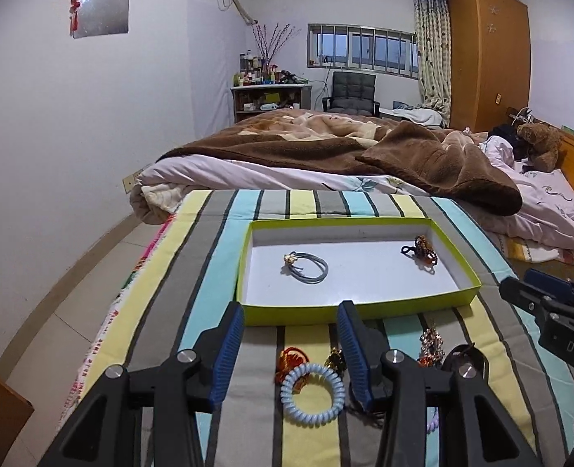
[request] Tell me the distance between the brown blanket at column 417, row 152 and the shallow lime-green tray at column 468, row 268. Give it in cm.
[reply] 57.2 centimetres
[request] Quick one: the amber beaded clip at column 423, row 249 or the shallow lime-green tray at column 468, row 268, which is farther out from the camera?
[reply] The amber beaded clip
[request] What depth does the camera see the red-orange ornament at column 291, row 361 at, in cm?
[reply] 19.8 centimetres
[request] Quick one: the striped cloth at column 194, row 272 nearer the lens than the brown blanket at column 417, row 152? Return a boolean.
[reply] True
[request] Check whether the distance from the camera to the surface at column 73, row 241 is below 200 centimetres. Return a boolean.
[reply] True
